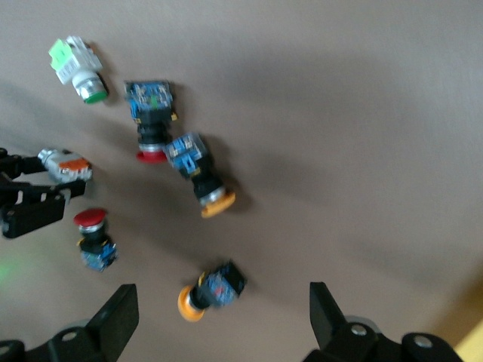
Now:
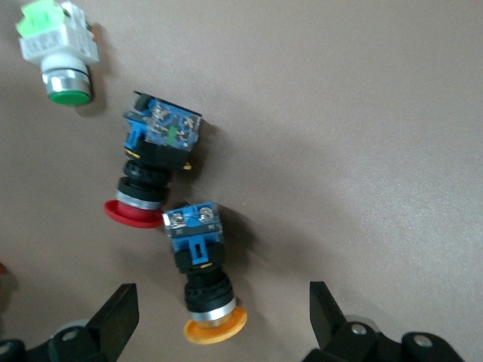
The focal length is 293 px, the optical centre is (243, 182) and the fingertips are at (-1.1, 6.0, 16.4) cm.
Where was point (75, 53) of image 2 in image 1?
[87, 68]
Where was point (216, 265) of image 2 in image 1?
[204, 169]
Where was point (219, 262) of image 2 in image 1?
[206, 167]
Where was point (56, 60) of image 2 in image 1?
[79, 78]
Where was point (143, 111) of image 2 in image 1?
[132, 92]
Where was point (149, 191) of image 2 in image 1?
[155, 139]
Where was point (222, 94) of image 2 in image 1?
[181, 59]
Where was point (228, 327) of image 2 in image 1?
[222, 200]
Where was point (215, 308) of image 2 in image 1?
[211, 192]
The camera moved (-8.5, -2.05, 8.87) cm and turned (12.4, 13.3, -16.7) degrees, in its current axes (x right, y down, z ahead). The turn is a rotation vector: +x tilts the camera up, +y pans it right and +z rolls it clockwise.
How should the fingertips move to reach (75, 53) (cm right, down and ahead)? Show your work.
In image 1: (87, 68)
Lens distortion: small
With the camera's turn undone = (87, 68) rotated by (-12.4, -13.3, 16.7) degrees = (40, 73)
Disparity in x = 40 − 75 = -35 px
Pixels from centre = 40 − 243 = -203 px
Depth = (focal length × move right − pixels from centre × move ahead) ÷ disparity = (293 × (-8.5) − (-203) × 8.87) ÷ (-35) = (-2490.5 − (-1800.61)) ÷ (-35) = -689.89 ÷ (-35) = 19.7 cm
Right of the camera ≈ -11.4 cm
Down from the camera ≈ -8.8 cm
From the fingertips = (right, down, depth) − fingertips = (-11.4, -8.8, 19.7) − (-1.1, 6.0, 16.4) = (-10.3, -14.8, 3.3) cm
Between the fingers? no
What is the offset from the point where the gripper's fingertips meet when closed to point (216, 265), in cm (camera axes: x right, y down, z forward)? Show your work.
In image 1: (204, 169)
Lens distortion: small
With the camera's turn undone = (204, 169) rotated by (-12.4, -13.3, 16.7) degrees = (128, 211)
Disparity in x = 128 − 216 = -88 px
Pixels from centre = 128 − 243 = -115 px
Depth = (focal length × move right − pixels from centre × move ahead) ÷ disparity = (293 × (-8.5) − (-115) × 8.87) ÷ (-88) = (-2490.5 − (-1020.05)) ÷ (-88) = -1470.45 ÷ (-88) = 16.7 cm
Right of the camera = (x − centre x) × depth ÷ focal length = (216 − 243) × 16.7 ÷ 293 = -1.5 cm
Down from the camera = (y − centre y) × depth ÷ focal length = (265 − 182) × 16.7 ÷ 293 = 4.7 cm
From the fingertips = (right, down, depth) − fingertips = (-1.5, 4.7, 16.7) − (-1.1, 6.0, 16.4) = (-0.4, -1.3, 0.3) cm
Between the fingers? maybe
